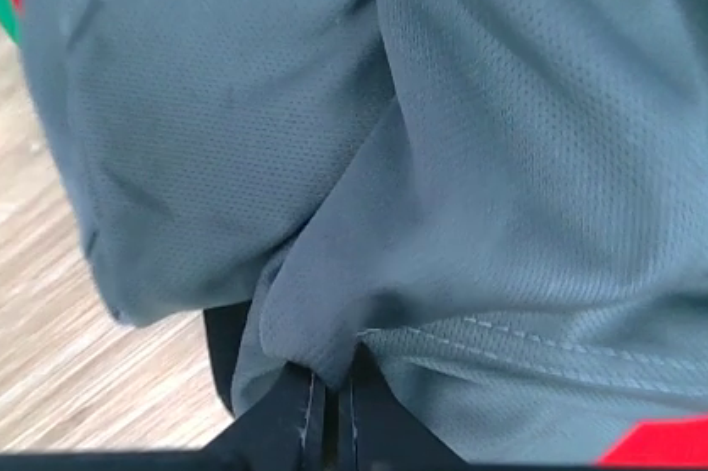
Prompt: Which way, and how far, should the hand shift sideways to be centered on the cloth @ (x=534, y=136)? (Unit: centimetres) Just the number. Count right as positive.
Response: +3.4

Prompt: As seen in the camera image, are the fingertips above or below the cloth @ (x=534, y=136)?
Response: below

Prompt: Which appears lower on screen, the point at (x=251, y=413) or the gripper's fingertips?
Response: the point at (x=251, y=413)

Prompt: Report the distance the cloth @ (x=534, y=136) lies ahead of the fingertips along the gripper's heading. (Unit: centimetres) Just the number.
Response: 0.5

